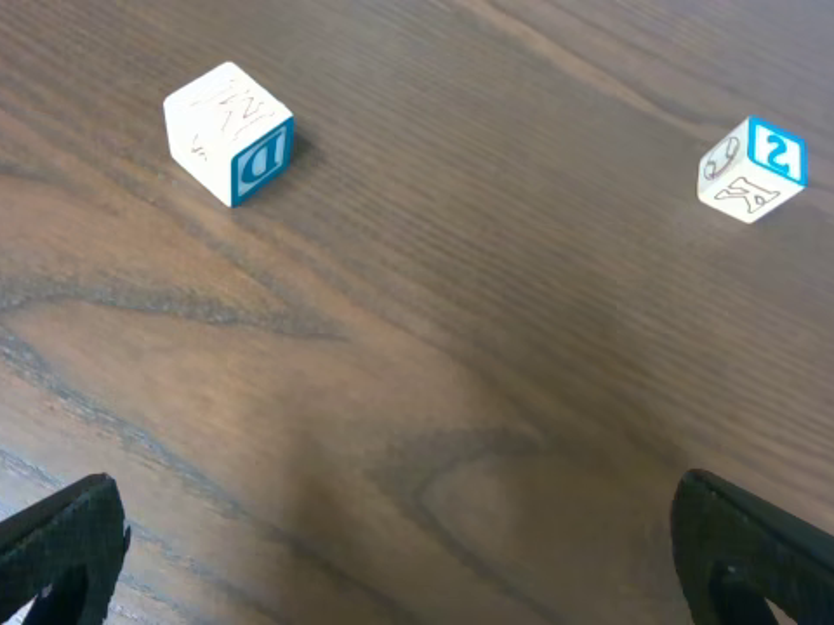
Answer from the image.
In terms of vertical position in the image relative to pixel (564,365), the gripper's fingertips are further down.
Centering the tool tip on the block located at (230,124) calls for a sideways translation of 51 mm left.
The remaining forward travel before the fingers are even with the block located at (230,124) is 112 mm.
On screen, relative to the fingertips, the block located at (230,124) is higher.
